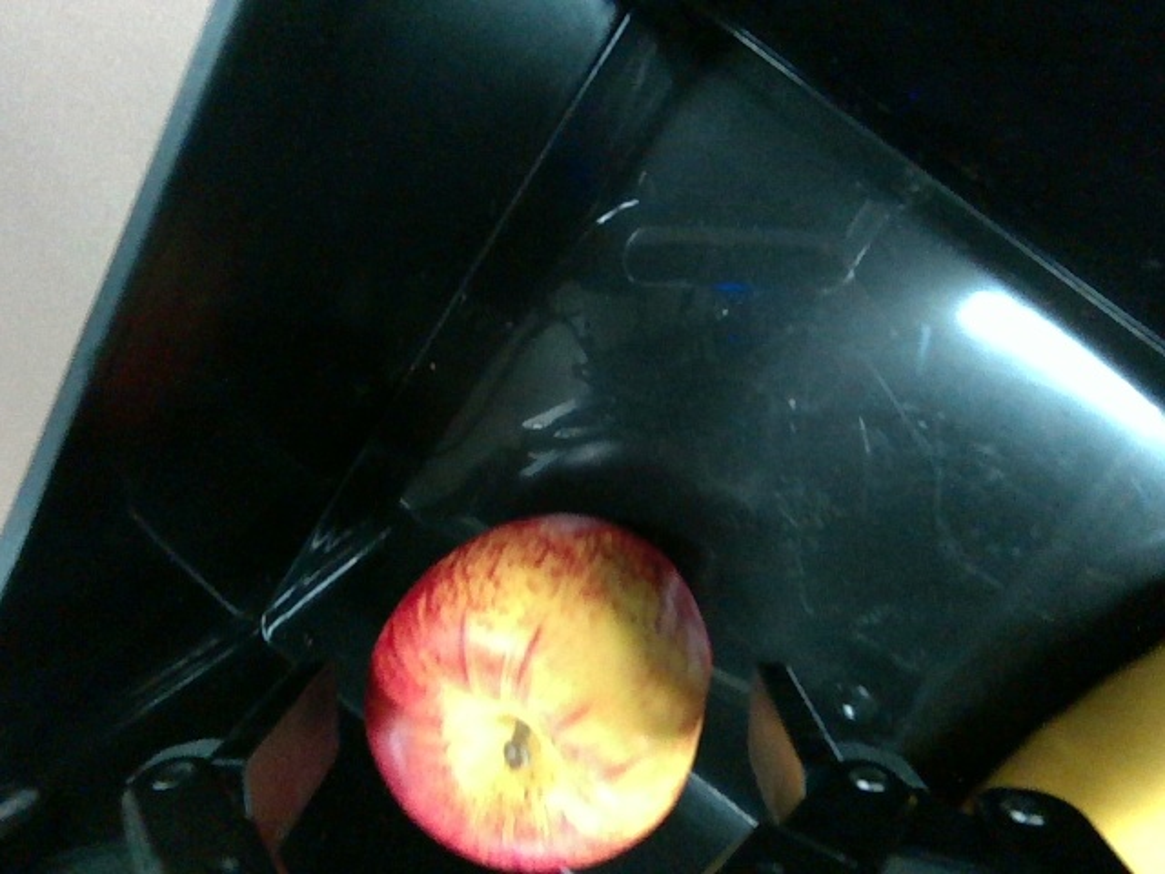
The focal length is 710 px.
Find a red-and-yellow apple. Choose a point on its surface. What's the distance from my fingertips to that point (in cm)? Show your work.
Where the fingertips would meet: pixel (544, 711), depth ≈ 16.4 cm
Red-and-yellow apple: pixel (539, 674), depth ≈ 12.9 cm
Ahead = object depth - fingertip depth = 12.9 - 16.4 = -3.5 cm
Right of the fingertips ≈ 0.1 cm
Down from the fingertips ≈ -2.0 cm
Total distance = √(ahead² + right² + down²) = √((-3.5)² + 0.1² + (-2.0)²) = 4.0 cm
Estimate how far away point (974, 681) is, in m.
0.180
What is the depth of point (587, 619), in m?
0.133
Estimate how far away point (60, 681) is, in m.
0.144
